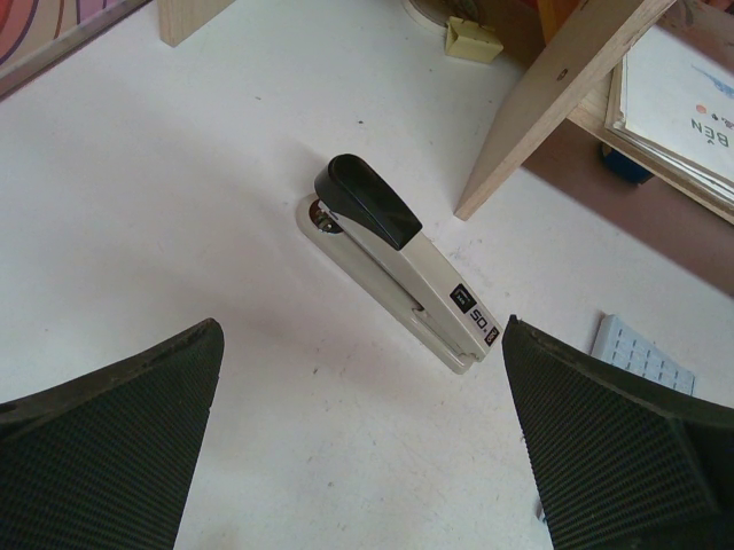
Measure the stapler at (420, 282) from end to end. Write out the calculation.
Actual size: about 14.1 cm
Edge pixels: (316, 178), (488, 350)
Size in pixels = sqrt((488 - 316)^2 + (350 - 178)^2) = 243 px
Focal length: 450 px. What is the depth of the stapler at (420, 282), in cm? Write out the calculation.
Distance = focal length * actual size / size in pixels = 450 * 14.1 / 243 = 26.1 cm
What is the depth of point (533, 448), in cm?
12.0
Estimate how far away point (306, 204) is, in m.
0.297
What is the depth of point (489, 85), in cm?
43.1
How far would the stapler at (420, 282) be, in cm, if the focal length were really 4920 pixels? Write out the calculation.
Distance = focal length * actual size / size in pixels = 4920 * 14.1 / 243 = 285.5 cm
